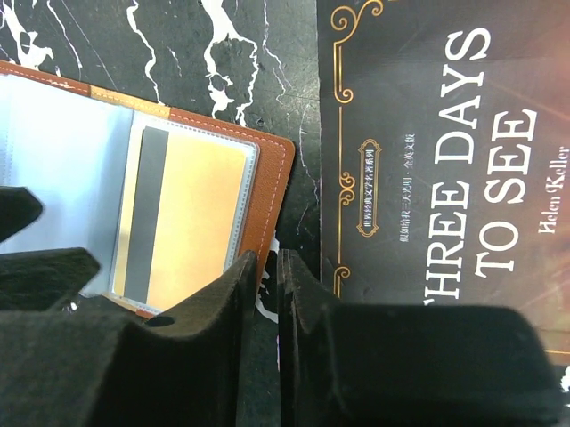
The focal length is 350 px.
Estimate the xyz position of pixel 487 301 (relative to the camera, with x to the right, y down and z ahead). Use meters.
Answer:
(0.083, 0.035, 0.142)

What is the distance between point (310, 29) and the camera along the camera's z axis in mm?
140

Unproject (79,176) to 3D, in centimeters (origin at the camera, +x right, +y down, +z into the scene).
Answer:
(-9.5, -1.9, 16.0)

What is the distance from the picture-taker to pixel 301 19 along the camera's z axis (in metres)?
0.140

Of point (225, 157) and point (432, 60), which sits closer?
point (432, 60)

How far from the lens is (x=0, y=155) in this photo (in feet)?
0.555

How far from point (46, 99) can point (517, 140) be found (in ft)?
0.641

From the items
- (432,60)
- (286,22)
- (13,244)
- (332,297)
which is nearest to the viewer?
(332,297)

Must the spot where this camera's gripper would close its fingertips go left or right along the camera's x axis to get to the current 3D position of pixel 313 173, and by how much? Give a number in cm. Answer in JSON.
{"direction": "right", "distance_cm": 2.0}

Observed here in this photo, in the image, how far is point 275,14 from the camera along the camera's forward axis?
142 millimetres

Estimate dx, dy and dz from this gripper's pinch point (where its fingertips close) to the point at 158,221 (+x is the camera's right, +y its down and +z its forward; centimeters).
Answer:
(-5.0, -1.4, 1.0)

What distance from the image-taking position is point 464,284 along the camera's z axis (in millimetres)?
142

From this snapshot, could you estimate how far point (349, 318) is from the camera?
0.039 meters

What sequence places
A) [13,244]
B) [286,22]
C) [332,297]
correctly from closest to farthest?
[332,297], [286,22], [13,244]

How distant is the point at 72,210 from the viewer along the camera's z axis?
0.164 metres

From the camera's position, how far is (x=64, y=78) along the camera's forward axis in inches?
6.38

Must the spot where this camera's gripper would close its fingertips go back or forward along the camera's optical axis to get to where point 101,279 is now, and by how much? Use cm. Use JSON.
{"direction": "forward", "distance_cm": 2.3}

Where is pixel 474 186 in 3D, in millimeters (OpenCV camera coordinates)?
(72, -12, 132)

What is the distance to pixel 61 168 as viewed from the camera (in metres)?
0.161

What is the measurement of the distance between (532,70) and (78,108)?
177 millimetres

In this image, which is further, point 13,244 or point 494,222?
point 13,244

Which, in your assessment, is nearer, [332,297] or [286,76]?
[332,297]

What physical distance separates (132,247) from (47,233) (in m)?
0.045

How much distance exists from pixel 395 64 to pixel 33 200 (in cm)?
15.9

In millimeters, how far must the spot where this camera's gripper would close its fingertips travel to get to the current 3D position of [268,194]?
26

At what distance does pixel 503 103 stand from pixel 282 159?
8.3 centimetres

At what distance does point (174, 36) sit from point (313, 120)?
0.234ft
